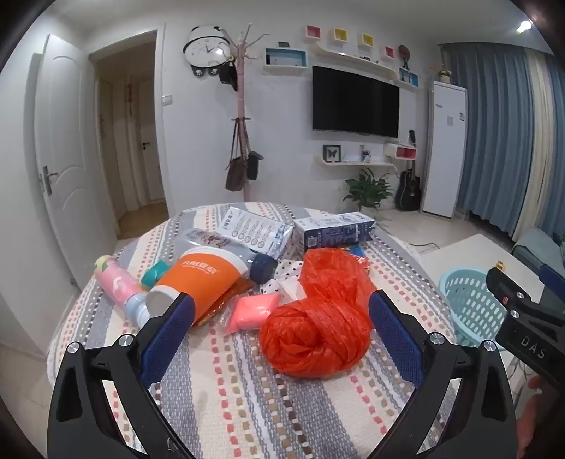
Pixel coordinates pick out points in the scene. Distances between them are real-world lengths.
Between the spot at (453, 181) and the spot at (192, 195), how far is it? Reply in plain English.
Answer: It comes to 9.3 feet.
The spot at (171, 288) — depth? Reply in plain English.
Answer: It's roughly 0.6 feet from the lens.
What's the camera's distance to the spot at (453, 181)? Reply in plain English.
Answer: 6.3 feet or so.
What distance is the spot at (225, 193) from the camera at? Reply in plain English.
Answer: Close to 6.0 feet.
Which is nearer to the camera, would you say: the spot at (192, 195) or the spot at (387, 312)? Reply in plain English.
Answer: Looks like the spot at (387, 312).
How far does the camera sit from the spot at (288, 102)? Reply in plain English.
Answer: 5.3 feet.
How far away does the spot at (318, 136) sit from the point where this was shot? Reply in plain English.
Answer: About 6.0 feet.
